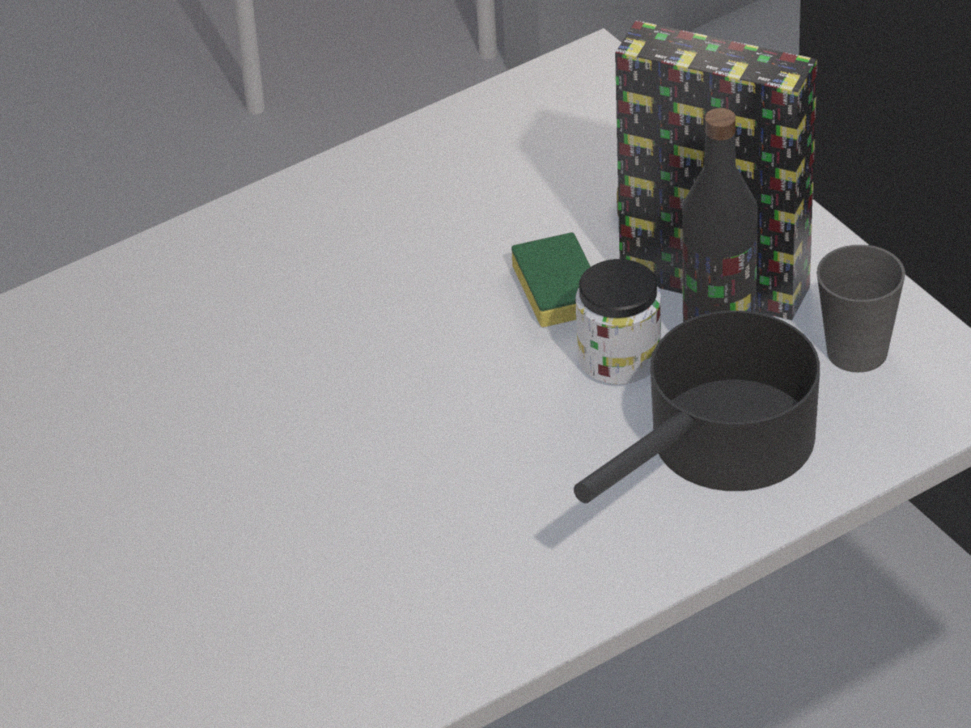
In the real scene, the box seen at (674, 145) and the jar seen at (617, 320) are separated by 0.19 m, point to point.
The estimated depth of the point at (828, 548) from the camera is 4.25 m.
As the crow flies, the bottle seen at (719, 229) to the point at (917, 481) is 0.32 m.
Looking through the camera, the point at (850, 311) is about 3.30 m away.
